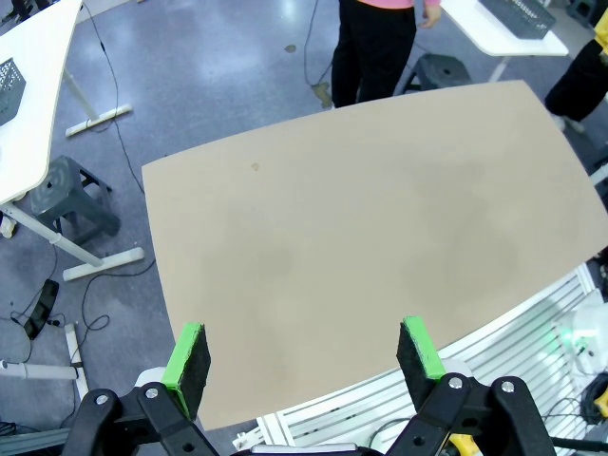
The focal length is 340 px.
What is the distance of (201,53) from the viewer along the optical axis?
6.894 ft

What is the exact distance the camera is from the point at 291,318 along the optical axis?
638 millimetres

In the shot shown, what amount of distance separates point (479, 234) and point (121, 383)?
1550mm

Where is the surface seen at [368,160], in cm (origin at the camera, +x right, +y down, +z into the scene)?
(14.8, -17.0, 76.7)

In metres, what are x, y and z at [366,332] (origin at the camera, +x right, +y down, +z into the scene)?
(0.120, 0.186, 0.632)

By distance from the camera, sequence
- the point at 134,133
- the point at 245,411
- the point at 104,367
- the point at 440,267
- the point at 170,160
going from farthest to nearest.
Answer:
the point at 134,133
the point at 104,367
the point at 170,160
the point at 440,267
the point at 245,411

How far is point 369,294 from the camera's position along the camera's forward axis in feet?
2.157

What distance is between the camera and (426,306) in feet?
2.137

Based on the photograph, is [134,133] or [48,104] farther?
[134,133]

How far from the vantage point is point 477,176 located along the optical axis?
764 mm

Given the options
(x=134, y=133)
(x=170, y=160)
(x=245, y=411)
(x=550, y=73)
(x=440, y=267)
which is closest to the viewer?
(x=245, y=411)

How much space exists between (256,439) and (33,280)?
1.489m

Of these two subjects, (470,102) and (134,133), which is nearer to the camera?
(470,102)

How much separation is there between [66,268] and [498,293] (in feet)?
6.219

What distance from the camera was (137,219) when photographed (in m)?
1.647

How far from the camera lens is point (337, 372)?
0.603m

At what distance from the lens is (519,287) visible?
2.186 ft

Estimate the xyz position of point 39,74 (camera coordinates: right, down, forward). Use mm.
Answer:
(-962, -583, 892)

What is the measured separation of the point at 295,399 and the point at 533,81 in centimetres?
275.6

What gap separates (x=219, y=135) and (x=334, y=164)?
1.267m

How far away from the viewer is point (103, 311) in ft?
4.789

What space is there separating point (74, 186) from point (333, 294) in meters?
1.286

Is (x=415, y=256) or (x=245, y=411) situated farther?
(x=415, y=256)
